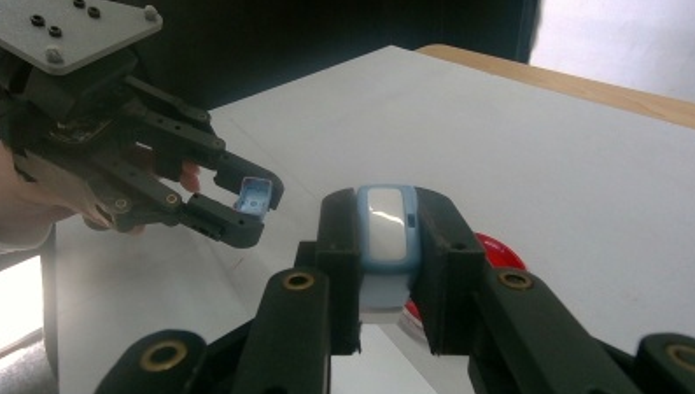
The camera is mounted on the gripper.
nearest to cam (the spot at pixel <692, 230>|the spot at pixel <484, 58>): The spot at pixel <692, 230>
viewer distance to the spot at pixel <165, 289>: 26 cm
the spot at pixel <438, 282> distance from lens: 7 cm
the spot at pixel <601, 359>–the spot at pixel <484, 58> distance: 59 cm
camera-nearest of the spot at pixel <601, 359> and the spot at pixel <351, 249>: The spot at pixel <601, 359>
